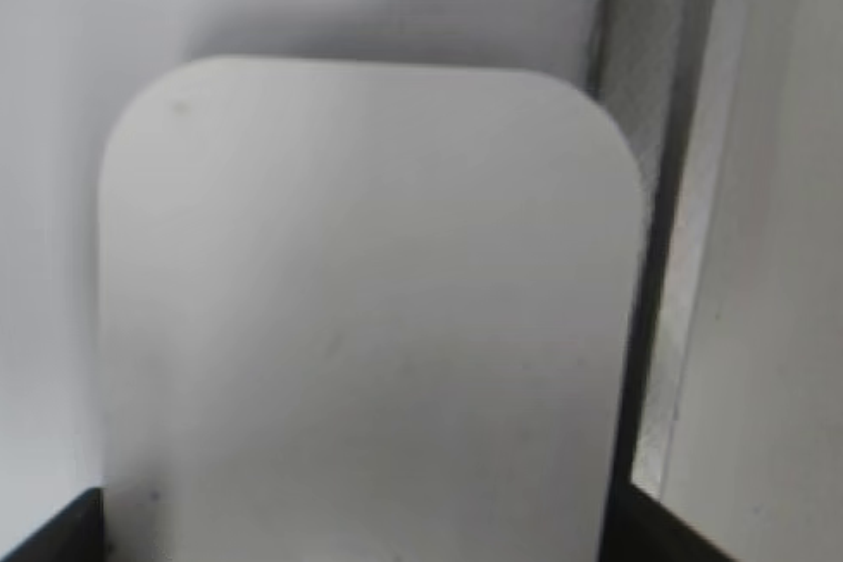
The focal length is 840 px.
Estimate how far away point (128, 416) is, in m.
0.102
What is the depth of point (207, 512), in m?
0.104
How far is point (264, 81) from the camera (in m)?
0.093
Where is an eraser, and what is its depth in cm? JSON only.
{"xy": [357, 428], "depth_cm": 10.0}
